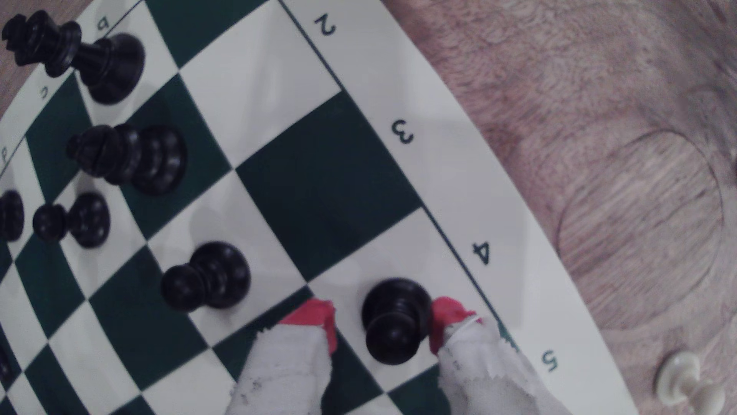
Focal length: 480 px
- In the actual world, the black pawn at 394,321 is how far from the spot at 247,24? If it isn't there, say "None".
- about 89 millimetres
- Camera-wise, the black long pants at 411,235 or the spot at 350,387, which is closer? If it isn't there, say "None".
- None
